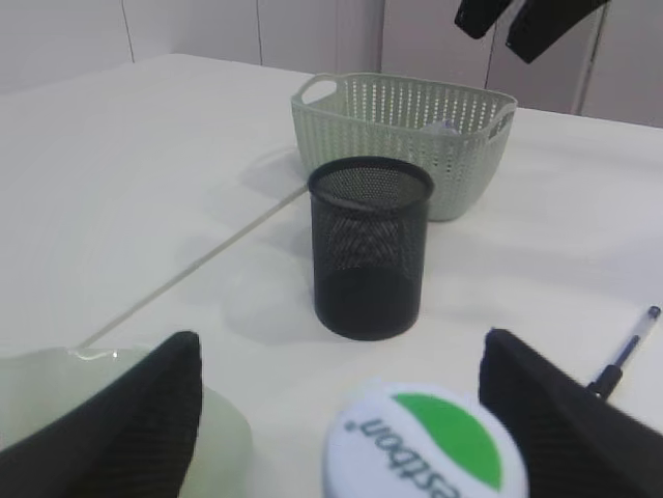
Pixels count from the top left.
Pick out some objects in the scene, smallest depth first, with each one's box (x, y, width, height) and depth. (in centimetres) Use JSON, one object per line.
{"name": "light green bowl", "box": [0, 348, 252, 150], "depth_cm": 26.5}
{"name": "black mesh pen holder", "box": [309, 157, 124, 183], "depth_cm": 30.1}
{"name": "black pen", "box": [587, 306, 74, 93], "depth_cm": 30.9}
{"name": "light green plastic basket", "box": [292, 74, 225, 147], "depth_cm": 42.8}

